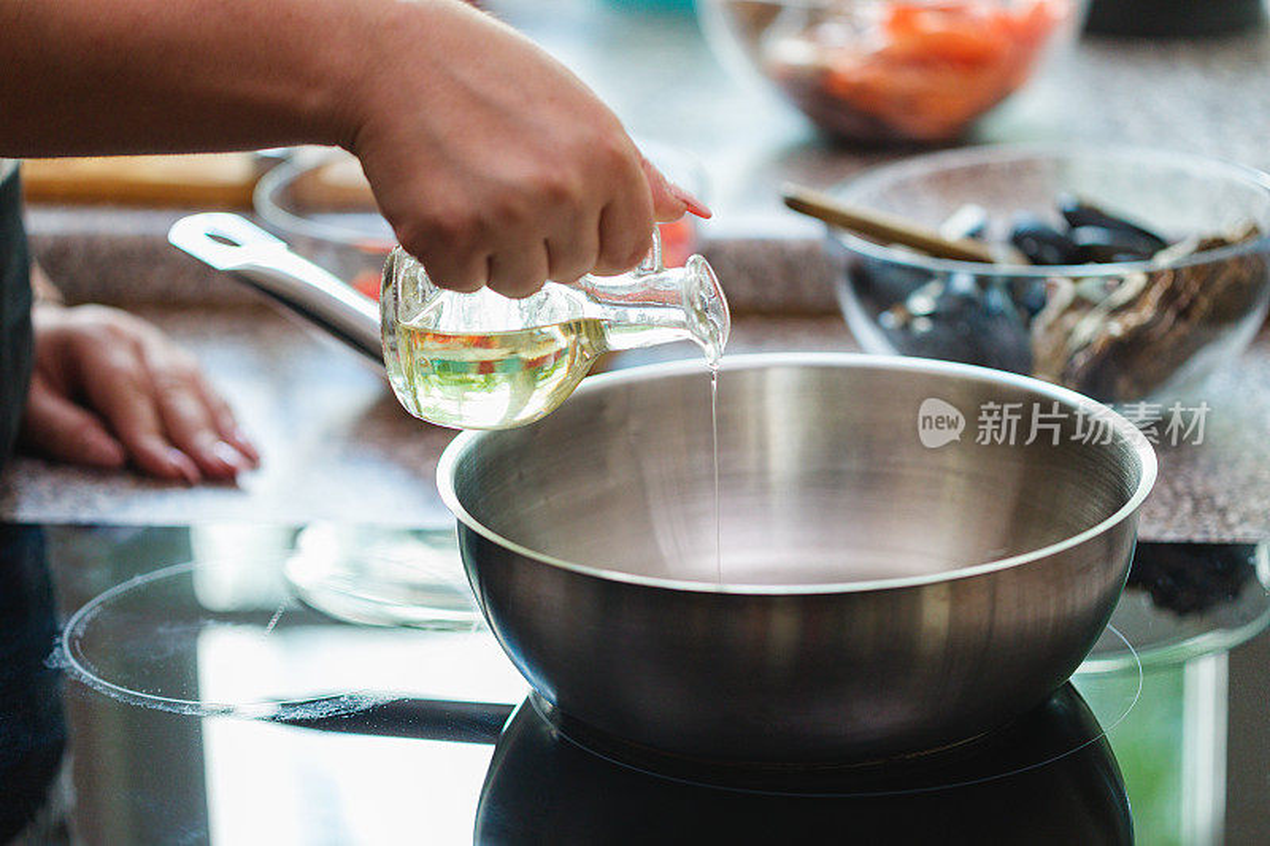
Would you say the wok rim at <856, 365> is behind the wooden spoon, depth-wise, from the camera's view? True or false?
false

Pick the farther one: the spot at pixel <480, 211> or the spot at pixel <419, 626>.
the spot at pixel <419, 626>

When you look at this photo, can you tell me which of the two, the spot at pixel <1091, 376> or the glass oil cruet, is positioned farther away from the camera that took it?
the spot at pixel <1091, 376>

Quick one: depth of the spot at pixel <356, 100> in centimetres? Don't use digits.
seventy-six centimetres

